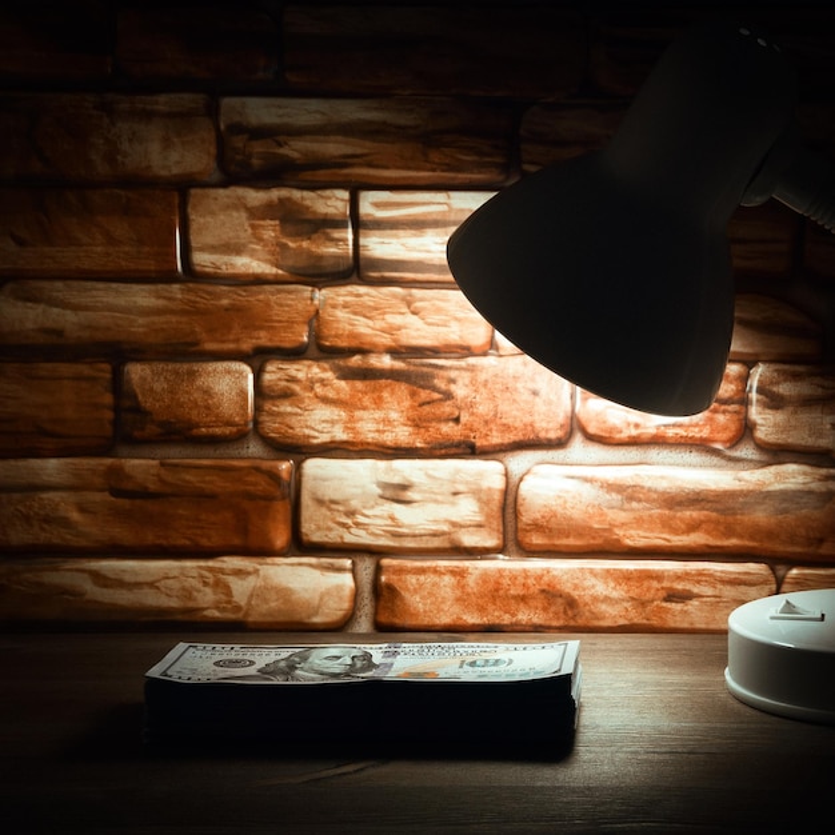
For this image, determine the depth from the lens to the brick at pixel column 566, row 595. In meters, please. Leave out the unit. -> 0.607
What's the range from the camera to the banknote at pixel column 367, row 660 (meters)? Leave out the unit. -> 0.514
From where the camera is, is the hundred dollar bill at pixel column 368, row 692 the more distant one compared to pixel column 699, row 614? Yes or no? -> no
